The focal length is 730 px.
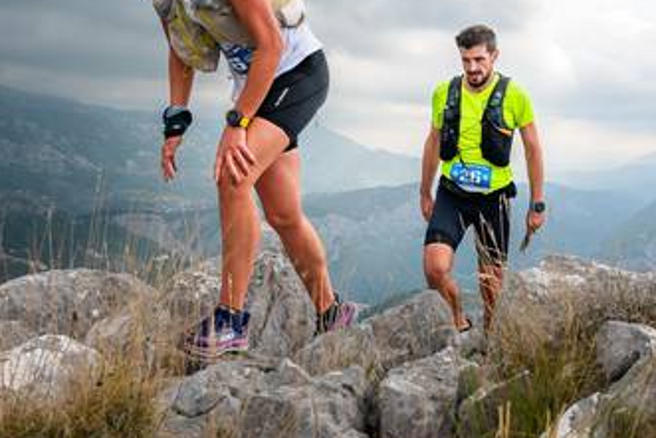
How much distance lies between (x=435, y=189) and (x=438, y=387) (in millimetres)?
5159

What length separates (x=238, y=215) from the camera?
4956mm

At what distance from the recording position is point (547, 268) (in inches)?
279

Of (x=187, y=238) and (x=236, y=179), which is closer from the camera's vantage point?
(x=236, y=179)

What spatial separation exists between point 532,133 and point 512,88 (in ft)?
1.83

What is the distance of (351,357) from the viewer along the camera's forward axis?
5366 millimetres

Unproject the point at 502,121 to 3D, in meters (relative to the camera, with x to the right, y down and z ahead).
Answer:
(1.80, -1.00, 7.34)

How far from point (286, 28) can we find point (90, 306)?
4.21m

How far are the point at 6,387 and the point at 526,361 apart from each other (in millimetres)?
2568

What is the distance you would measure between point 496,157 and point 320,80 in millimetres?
2871

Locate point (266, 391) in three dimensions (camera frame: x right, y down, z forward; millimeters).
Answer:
(-257, 747, 3361)

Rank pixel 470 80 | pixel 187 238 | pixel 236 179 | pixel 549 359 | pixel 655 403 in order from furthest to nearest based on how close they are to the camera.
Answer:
1. pixel 470 80
2. pixel 187 238
3. pixel 236 179
4. pixel 549 359
5. pixel 655 403

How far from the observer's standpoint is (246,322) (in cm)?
525

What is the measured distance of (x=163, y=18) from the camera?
4.94 m

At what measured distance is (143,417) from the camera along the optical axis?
11.1 feet

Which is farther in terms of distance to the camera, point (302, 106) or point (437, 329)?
point (437, 329)

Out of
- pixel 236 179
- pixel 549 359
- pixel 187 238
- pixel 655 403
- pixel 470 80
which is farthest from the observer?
pixel 470 80

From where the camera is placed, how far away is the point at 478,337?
5594 mm

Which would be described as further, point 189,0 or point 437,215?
point 437,215

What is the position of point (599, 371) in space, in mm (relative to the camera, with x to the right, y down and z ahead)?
(1471, 827, 3906)

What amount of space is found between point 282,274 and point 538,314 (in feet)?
11.4

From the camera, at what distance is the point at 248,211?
4.97 meters

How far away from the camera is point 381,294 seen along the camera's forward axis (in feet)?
21.1
